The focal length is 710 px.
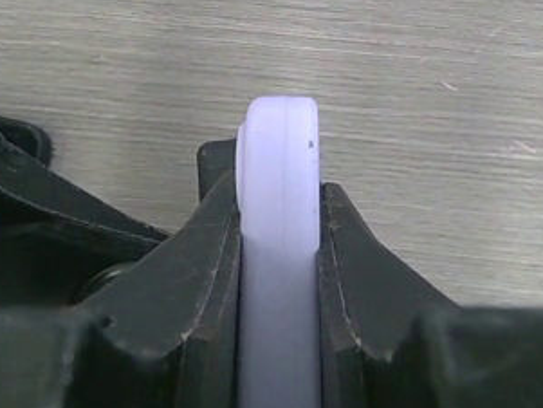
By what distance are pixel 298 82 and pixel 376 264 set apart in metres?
0.271

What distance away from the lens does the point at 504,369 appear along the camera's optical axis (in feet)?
0.106

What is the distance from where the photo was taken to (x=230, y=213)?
4.67 inches

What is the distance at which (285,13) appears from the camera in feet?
1.188

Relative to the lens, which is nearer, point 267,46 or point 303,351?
point 303,351

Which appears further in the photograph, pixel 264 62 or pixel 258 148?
pixel 264 62

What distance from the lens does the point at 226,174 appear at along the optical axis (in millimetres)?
144

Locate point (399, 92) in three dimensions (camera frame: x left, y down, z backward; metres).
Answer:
(-0.065, -0.056, -0.354)

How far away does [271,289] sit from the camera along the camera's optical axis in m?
0.107

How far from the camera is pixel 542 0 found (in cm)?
35.5

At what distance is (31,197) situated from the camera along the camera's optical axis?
0.508 ft

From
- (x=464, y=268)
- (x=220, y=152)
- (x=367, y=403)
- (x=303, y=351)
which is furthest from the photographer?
(x=464, y=268)

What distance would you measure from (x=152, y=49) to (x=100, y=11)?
3.6cm

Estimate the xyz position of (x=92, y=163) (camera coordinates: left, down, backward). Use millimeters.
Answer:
(90, -21, -358)

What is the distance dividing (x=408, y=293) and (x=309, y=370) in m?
0.025

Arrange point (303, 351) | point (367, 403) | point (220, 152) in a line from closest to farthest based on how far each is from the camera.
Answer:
point (367, 403), point (303, 351), point (220, 152)

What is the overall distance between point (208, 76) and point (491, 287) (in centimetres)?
17.4

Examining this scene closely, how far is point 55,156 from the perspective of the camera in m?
0.359

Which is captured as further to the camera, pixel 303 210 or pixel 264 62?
pixel 264 62

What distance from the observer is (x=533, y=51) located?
1.156 feet

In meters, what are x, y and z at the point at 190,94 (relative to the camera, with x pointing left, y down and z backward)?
(0.042, -0.056, -0.360)

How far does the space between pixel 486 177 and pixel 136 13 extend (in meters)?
0.199
